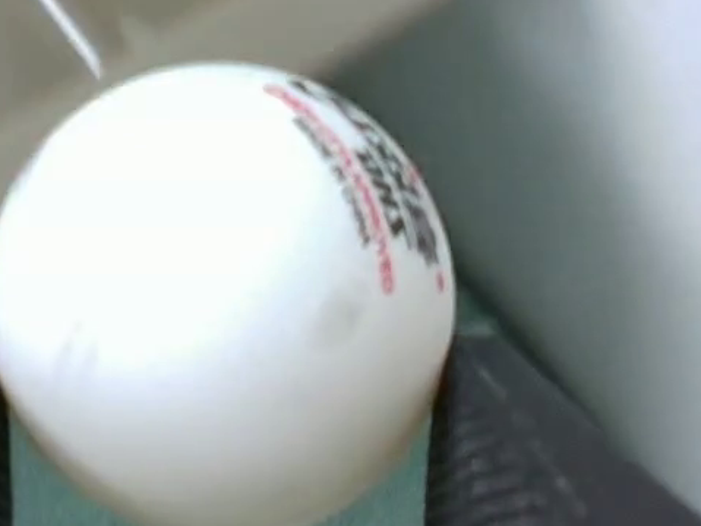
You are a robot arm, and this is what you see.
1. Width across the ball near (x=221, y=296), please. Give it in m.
Something like 0.039 metres.
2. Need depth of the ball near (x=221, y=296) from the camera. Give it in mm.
I'd say 100 millimetres.
